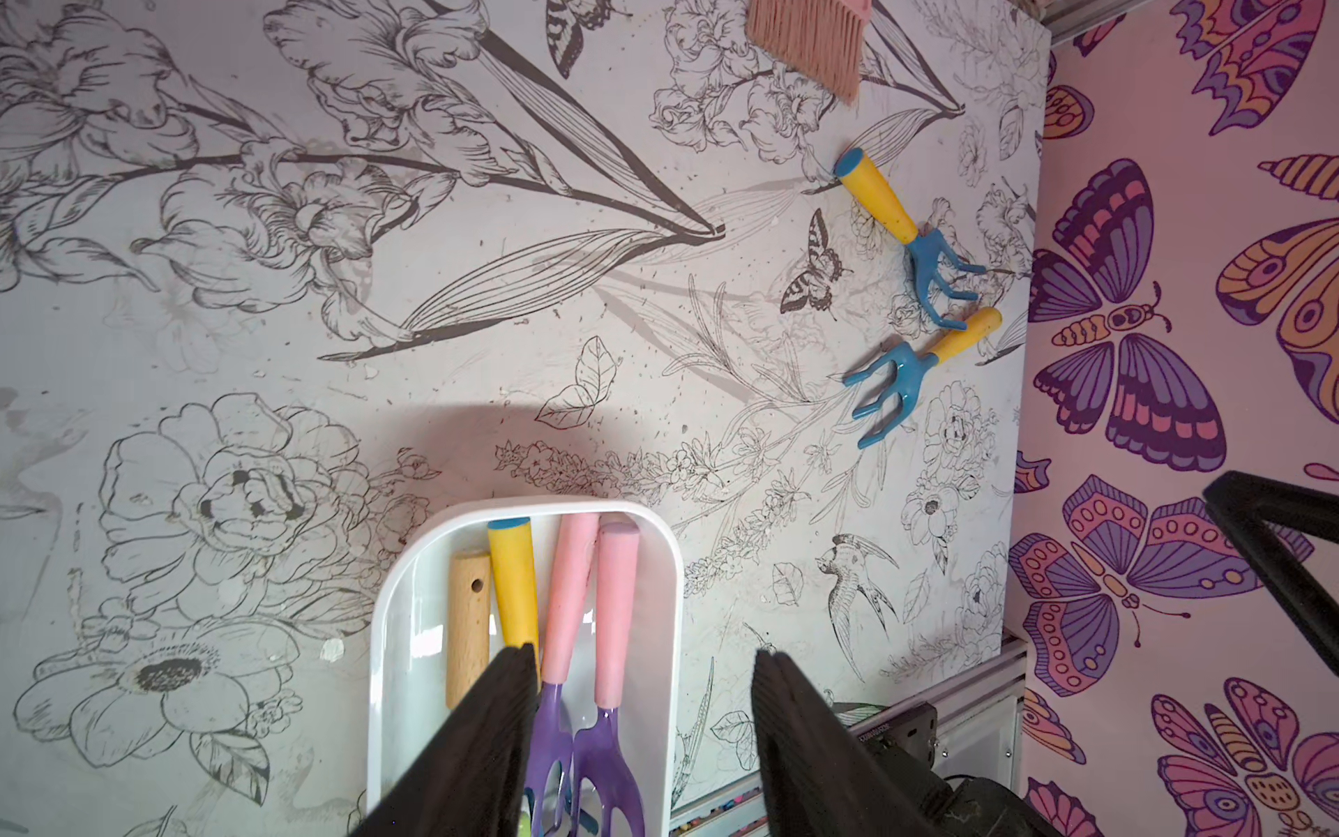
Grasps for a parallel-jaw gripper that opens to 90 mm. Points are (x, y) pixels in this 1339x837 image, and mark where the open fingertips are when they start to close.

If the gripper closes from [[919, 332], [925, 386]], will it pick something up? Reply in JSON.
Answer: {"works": true}

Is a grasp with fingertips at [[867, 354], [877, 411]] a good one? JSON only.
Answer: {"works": false, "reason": "off_balance"}

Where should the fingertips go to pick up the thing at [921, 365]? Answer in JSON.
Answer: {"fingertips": [[917, 329], [927, 389]]}

